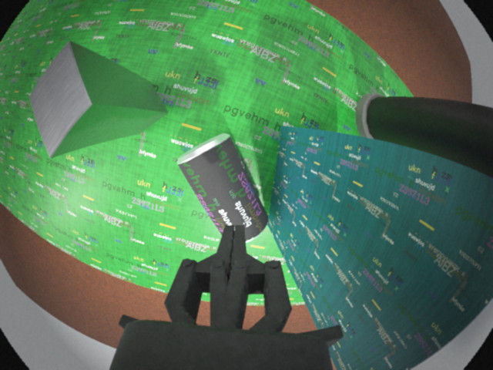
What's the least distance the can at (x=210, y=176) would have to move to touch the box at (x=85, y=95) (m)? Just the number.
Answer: 0.06
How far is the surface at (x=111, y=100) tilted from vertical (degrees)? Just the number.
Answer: 0
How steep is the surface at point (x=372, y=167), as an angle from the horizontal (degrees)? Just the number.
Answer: 90
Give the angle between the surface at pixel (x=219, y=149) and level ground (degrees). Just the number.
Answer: 33
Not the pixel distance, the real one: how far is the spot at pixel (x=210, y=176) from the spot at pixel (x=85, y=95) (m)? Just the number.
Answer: 0.13
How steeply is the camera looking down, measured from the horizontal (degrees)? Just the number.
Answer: 68
